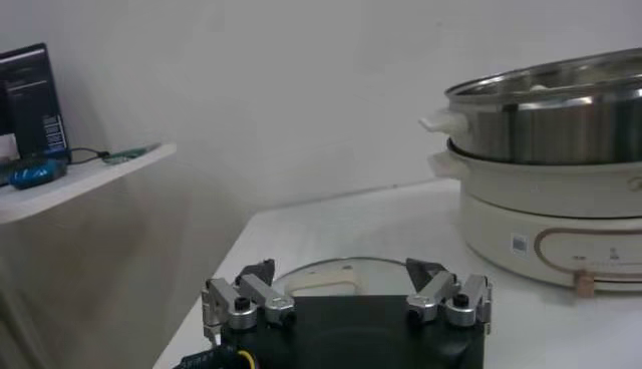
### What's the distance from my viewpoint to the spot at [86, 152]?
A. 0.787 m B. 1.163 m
A

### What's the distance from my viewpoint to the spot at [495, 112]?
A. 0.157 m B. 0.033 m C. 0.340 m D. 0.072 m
C

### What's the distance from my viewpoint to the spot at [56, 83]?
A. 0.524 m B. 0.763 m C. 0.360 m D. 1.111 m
B

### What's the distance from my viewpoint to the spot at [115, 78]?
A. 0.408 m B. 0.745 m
B

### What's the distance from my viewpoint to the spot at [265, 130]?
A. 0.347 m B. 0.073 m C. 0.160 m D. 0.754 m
D

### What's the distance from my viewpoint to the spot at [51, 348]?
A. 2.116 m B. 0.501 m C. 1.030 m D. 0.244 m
C

